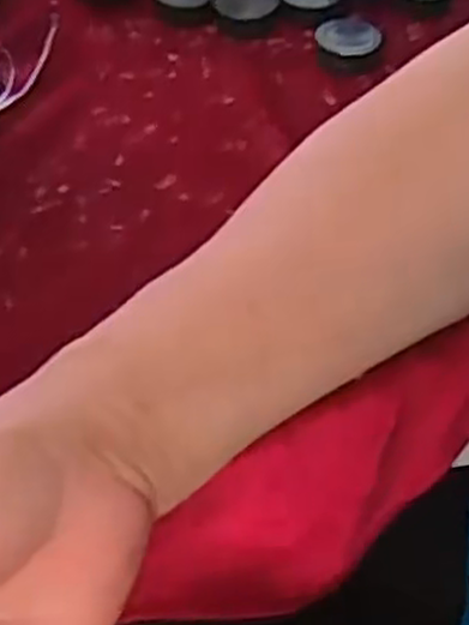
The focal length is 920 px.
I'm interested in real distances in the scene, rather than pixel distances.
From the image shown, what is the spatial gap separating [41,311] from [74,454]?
4.51 inches

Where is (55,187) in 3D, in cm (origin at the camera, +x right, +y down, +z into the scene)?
(-7.7, -5.5, 41.0)

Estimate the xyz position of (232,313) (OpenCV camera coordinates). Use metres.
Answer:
(0.000, 0.000, 0.288)

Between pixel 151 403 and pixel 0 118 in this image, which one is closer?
pixel 151 403

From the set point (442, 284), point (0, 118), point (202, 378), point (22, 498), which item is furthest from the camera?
point (0, 118)

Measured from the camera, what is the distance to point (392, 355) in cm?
32.9

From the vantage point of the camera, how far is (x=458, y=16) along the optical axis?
18.91 inches

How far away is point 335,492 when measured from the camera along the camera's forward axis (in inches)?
13.85

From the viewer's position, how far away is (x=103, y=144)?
1.414 feet

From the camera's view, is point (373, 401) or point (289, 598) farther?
point (289, 598)

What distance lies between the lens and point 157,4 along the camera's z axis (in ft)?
1.584

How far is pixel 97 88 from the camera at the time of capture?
17.88 inches

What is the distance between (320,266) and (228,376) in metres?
0.046

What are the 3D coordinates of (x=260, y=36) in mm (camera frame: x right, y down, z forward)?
(14, -144, 477)

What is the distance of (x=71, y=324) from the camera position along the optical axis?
365 millimetres

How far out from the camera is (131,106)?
449 mm

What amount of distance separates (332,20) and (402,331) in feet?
0.693

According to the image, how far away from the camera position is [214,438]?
0.965 feet

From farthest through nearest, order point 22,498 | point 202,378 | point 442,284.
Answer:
point 442,284, point 202,378, point 22,498

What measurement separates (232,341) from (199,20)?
0.257m

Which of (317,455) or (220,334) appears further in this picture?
(317,455)

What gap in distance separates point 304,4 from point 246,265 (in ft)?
0.761

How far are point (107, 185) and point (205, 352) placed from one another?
153 millimetres
